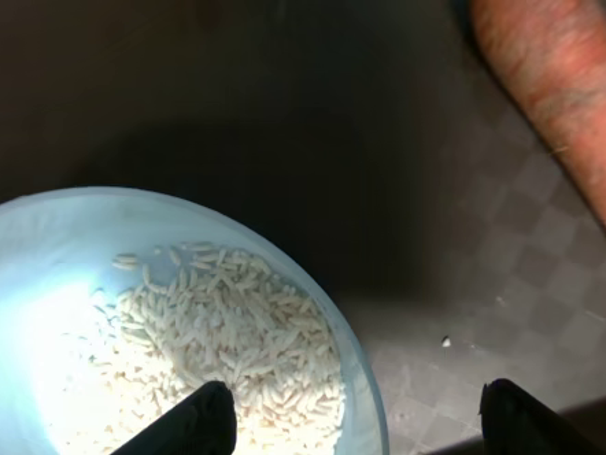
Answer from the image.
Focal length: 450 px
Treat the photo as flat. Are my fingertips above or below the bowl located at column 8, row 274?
below
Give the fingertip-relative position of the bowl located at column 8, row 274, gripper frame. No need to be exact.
left: 9 centimetres, then up: 2 centimetres, then forward: 3 centimetres
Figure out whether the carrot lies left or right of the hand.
right
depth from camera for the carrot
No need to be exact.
about 11 centimetres
